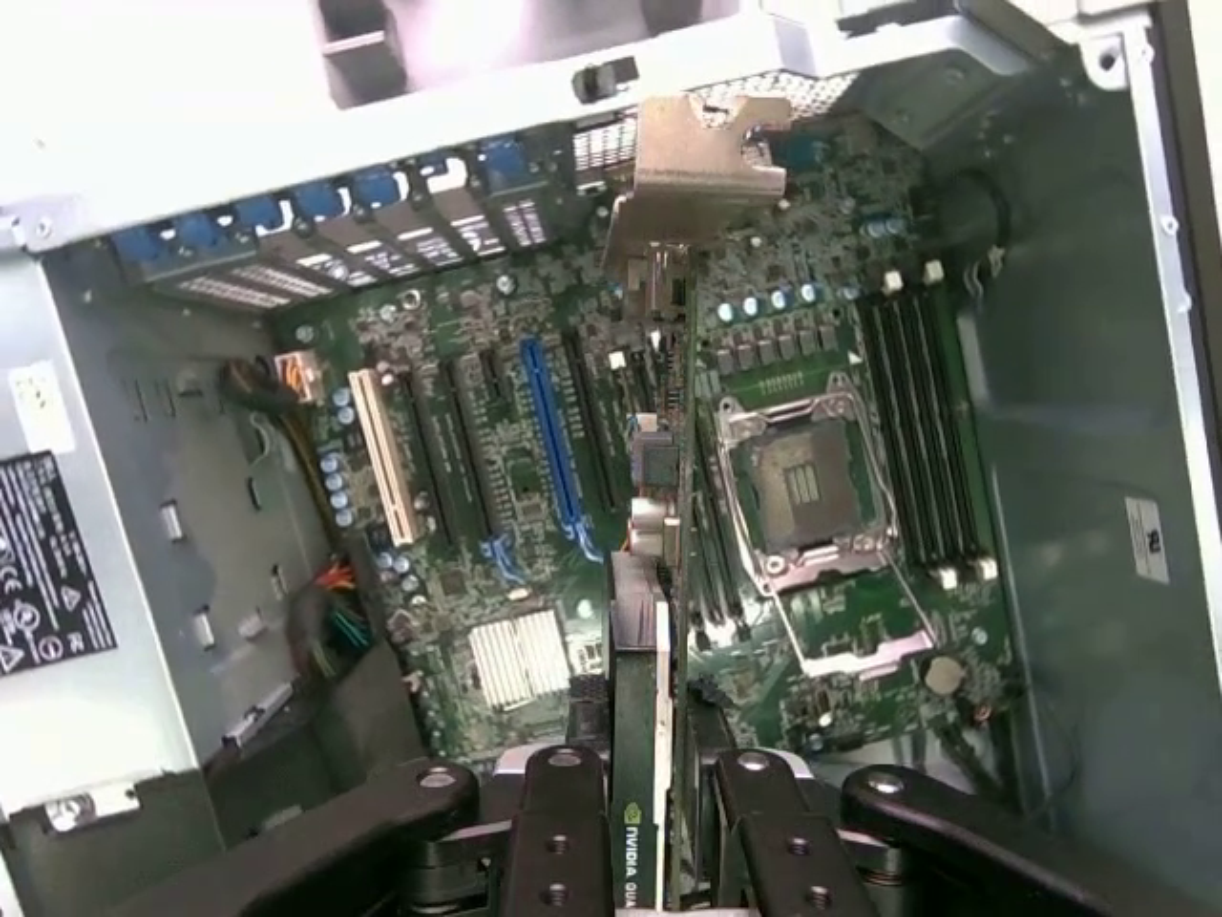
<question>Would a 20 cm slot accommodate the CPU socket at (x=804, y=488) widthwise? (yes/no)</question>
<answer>Yes</answer>
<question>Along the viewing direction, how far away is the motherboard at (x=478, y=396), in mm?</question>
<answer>About 370 mm</answer>
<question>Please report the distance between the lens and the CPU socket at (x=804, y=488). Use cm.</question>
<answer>About 38 cm</answer>
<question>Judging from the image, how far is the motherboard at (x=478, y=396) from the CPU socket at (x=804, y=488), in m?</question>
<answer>About 0.17 m</answer>
